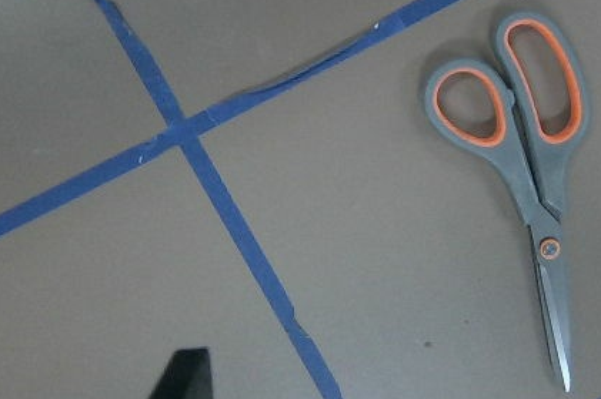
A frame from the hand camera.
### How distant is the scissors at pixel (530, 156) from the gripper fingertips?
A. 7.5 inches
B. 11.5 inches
A.

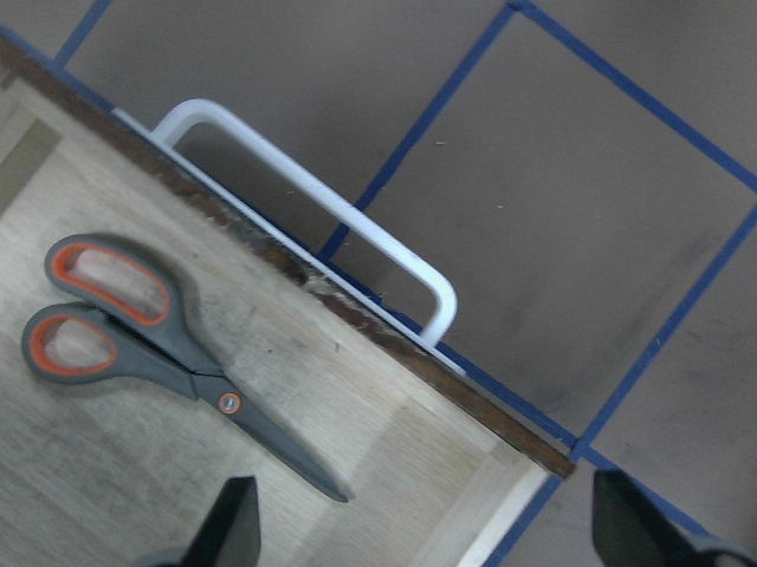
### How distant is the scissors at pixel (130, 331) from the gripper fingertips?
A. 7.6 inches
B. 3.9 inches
A.

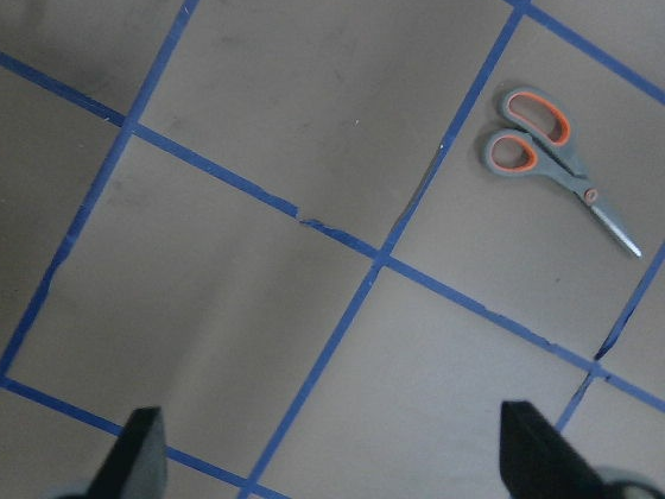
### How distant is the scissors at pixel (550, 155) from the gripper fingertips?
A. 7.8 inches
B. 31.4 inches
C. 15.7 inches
C.

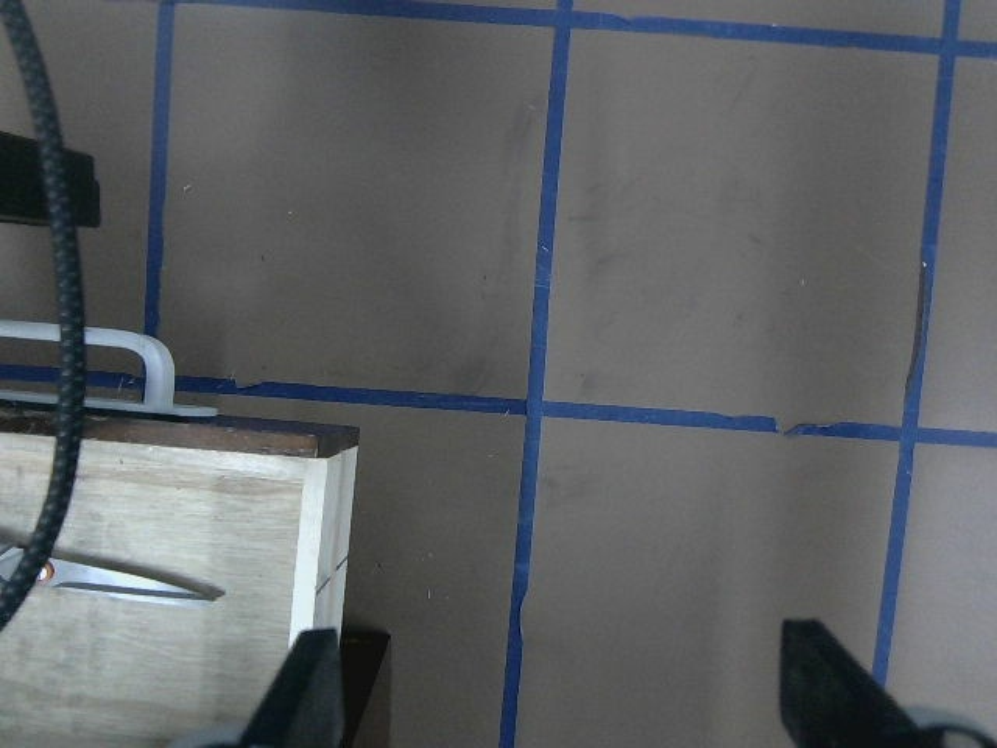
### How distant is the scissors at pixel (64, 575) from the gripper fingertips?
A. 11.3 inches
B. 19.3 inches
A.

